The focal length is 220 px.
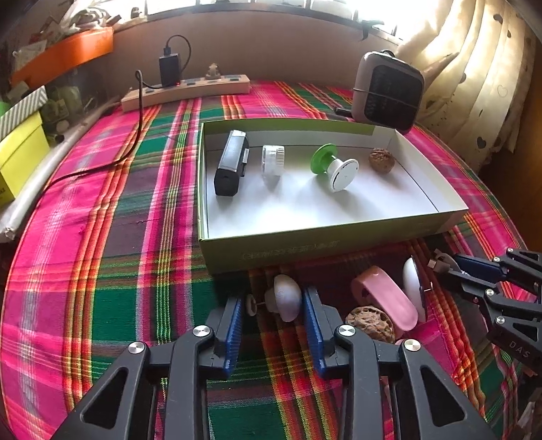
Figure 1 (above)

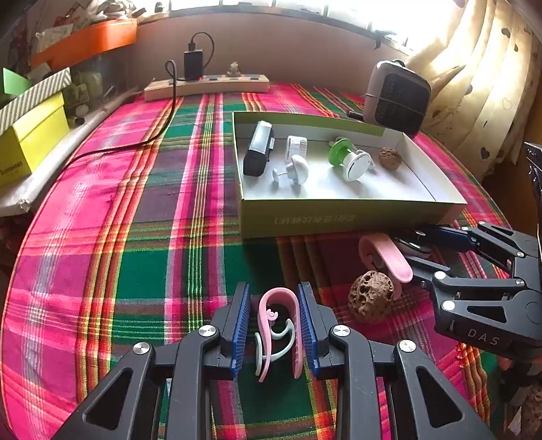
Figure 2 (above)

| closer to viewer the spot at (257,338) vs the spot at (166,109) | the spot at (257,338) |
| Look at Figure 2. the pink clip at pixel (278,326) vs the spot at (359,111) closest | the pink clip at pixel (278,326) |
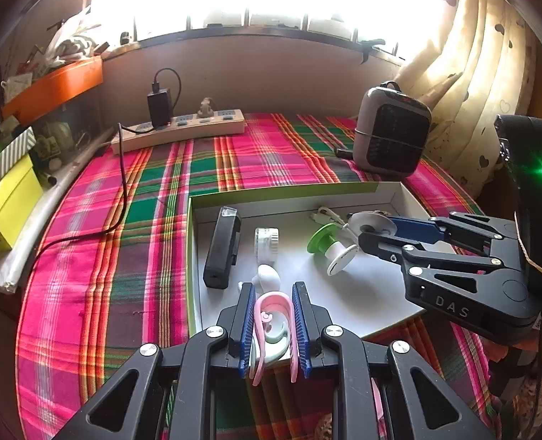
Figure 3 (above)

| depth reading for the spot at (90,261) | 16.8 centimetres |
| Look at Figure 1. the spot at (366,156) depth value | 24.3 centimetres |
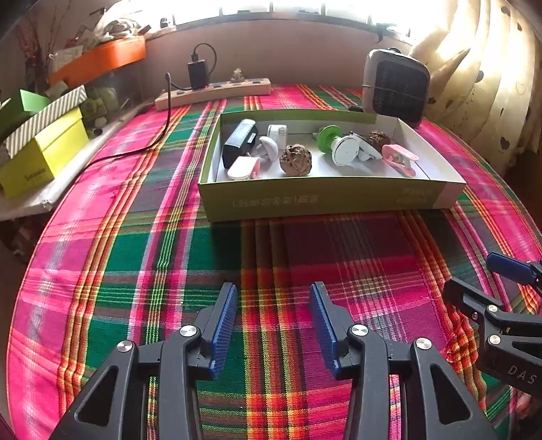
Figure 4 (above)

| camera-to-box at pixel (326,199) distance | 15.5 centimetres |
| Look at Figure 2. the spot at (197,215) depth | 16.2 centimetres |
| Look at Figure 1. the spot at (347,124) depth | 22.9 centimetres |
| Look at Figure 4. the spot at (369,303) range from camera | 11.9 centimetres |
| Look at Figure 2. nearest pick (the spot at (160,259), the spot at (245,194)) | the spot at (160,259) |
